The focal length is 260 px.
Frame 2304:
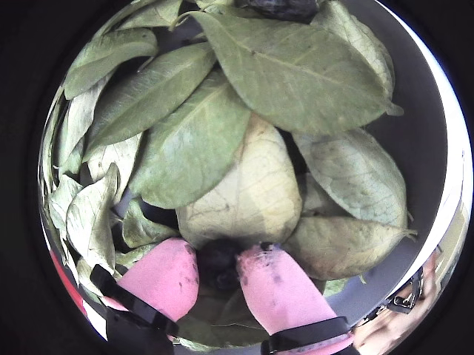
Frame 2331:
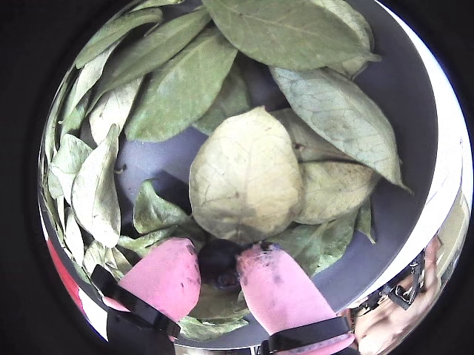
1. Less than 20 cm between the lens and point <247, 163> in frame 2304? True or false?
true
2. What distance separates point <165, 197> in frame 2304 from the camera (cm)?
10.4
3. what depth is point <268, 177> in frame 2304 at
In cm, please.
9.9
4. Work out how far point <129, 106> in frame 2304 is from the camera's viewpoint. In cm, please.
10.4
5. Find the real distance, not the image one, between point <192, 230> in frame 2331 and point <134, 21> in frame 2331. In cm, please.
8.7
